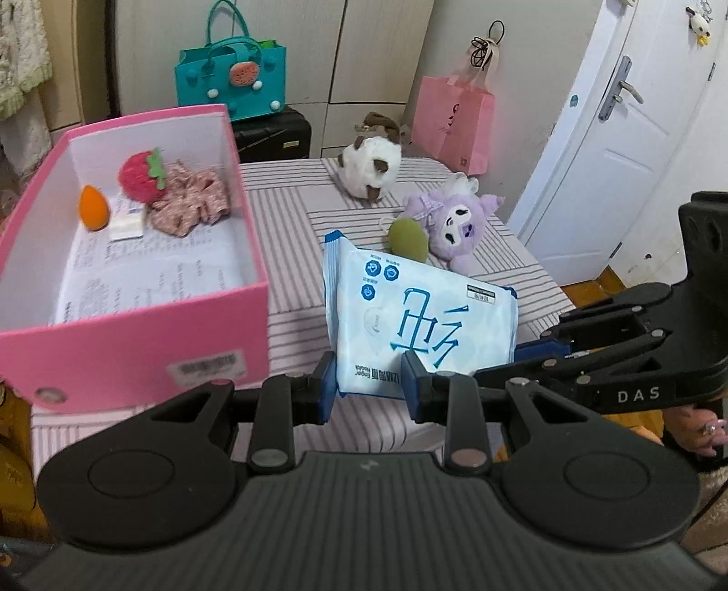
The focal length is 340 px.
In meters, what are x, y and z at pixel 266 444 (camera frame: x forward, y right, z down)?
(0.065, -0.022, 0.035)

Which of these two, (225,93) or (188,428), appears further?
(225,93)

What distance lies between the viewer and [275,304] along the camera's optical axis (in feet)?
0.968

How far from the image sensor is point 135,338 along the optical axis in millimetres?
147

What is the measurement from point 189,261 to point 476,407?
0.992 ft

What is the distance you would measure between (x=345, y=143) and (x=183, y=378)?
1.225 metres

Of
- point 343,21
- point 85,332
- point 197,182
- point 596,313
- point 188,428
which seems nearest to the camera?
point 188,428

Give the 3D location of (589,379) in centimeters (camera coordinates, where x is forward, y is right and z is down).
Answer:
(12.7, 10.3, 4.6)

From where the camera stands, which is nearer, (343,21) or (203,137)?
(203,137)

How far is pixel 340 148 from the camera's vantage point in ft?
4.154

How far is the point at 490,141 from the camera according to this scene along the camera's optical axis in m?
0.918

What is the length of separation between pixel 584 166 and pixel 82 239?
1197 millimetres

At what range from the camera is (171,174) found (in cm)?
32.5

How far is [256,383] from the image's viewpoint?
0.237 metres

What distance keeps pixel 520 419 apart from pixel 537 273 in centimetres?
39.0

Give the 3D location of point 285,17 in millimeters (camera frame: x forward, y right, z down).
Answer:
(772, -244, -791)

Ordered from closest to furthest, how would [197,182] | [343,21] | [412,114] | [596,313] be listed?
[596,313], [197,182], [343,21], [412,114]

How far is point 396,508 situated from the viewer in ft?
0.149

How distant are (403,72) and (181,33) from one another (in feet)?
2.669

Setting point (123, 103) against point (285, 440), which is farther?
point (123, 103)

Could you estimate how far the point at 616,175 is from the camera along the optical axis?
943mm

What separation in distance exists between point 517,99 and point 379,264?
903mm

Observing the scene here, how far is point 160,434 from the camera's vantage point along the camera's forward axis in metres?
0.059
